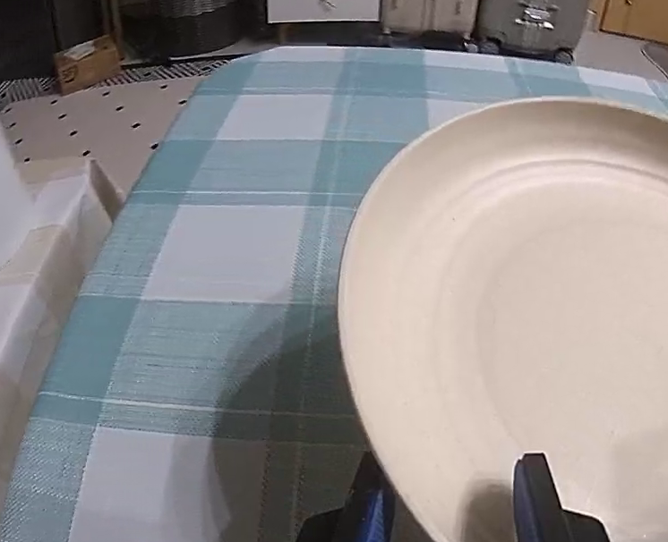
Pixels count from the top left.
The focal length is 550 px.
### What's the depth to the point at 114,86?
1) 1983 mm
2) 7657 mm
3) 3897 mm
1) 1983 mm

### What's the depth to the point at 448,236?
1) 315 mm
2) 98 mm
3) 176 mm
3) 176 mm

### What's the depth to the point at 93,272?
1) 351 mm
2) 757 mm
1) 351 mm

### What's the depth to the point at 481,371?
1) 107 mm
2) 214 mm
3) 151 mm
3) 151 mm

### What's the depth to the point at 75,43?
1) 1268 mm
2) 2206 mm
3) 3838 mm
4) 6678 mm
2) 2206 mm

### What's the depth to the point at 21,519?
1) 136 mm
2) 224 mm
2) 224 mm

